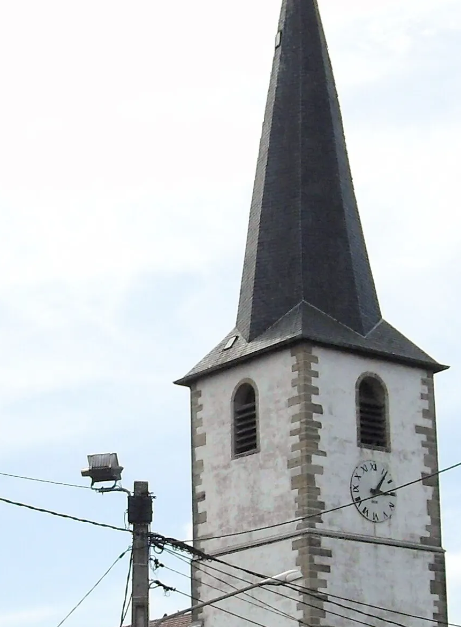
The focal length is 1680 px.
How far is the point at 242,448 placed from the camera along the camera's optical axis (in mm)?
34061

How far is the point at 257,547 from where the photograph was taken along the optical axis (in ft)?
108

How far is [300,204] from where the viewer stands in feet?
117

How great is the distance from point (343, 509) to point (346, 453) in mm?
1197

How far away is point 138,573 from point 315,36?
20.9 meters

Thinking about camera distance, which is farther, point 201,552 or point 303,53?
point 303,53

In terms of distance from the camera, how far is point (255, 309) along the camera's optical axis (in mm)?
34969

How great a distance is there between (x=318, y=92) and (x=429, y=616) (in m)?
11.8

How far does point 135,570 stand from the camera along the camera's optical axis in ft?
64.3

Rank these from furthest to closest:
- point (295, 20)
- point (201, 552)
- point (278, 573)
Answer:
1. point (295, 20)
2. point (278, 573)
3. point (201, 552)

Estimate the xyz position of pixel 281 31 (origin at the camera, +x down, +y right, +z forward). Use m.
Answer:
(-6.33, 1.13, 38.20)

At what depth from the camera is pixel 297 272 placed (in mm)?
34927

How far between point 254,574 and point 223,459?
2.82 metres

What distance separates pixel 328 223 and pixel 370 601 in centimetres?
826

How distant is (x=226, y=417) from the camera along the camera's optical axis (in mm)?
34649

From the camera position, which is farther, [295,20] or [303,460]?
[295,20]

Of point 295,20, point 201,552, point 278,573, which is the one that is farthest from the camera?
point 295,20

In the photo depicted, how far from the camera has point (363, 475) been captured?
109 ft

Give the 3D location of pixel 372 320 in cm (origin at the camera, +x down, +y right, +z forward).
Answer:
(16, 296, 3515)

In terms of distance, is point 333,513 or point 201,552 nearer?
point 201,552

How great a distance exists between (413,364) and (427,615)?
5299mm

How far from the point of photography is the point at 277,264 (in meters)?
35.3

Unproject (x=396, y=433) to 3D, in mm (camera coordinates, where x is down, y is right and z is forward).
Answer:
(2456, 3380, 34213)
